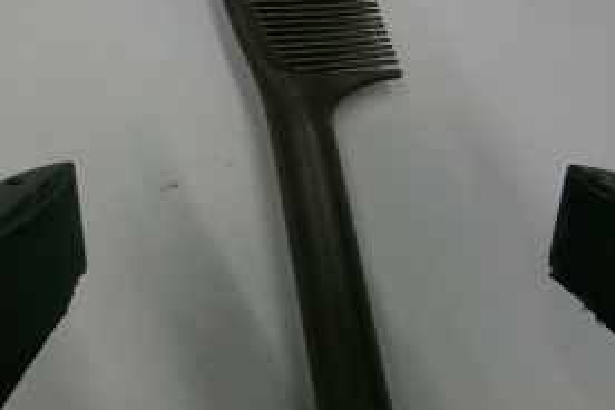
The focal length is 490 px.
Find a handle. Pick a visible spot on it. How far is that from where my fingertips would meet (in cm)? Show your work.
Where the fingertips would meet: at (313, 177), depth: about 11.2 cm
Handle: at (350, 386), depth: about 12.2 cm
Ahead = object depth - fingertip depth = 12.2 - 11.2 = 1.0 cm
Right of the fingertips: about 1.0 cm
Down from the fingertips: about 5.3 cm
Straight-line distance = sqrt(ahead^2 + right^2 + down^2) = sqrt(1.0^2 + 1.0^2 + 5.3^2) = 5.5 cm
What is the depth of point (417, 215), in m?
0.148
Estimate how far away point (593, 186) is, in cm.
8.1
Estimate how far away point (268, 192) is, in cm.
14.5
